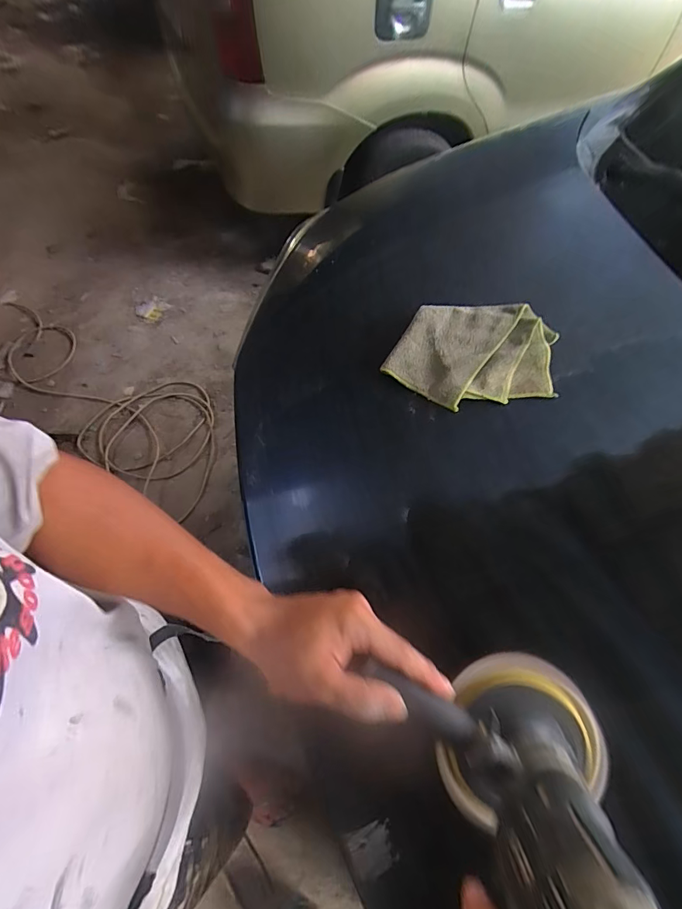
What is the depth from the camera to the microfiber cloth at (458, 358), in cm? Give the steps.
Edges: (382, 363), (551, 360)
Physical span parallel to the image plane ~ 23.0 cm
Apparent span = sqrt((551 - 382)**2 + (363 - 360)**2) = 169 px
Focal length ~ 420 px
Depth = focal length * physical span / apparent span = 420 * 23.0 / 169 = 57.2 cm
